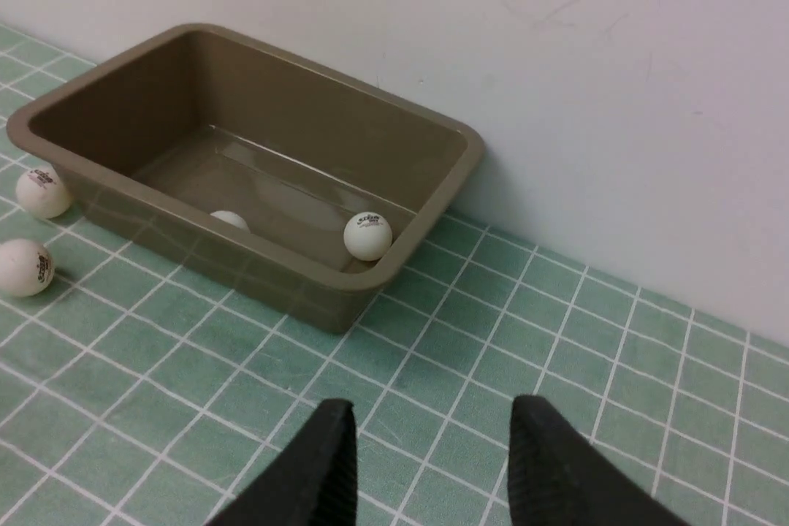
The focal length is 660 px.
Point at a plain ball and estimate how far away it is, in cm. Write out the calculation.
Position in the image: (20, 260)
Edges: (21, 239), (21, 296)
Span in the image = 296 − 239 = 57 px
Physical span ≈ 4.0 cm
Distance = focal length × physical span / span in the image = 660 × 4.0 / 57 = 46.3 cm
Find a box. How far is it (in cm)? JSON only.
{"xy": [209, 125], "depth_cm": 65.5}
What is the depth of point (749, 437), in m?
0.492
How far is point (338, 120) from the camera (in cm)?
60.4
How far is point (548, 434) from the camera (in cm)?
9.8
